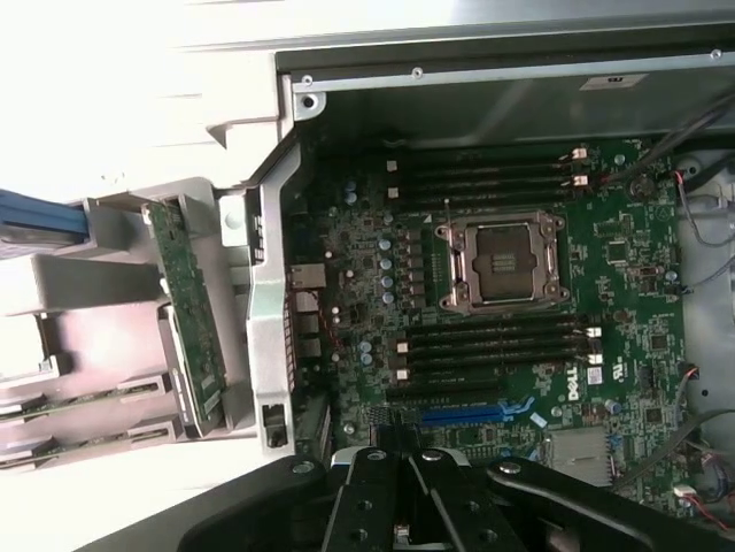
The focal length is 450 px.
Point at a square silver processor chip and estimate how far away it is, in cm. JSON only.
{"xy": [503, 263], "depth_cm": 35.2}
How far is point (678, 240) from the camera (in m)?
0.357
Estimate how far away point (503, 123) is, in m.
0.310
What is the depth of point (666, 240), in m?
0.355
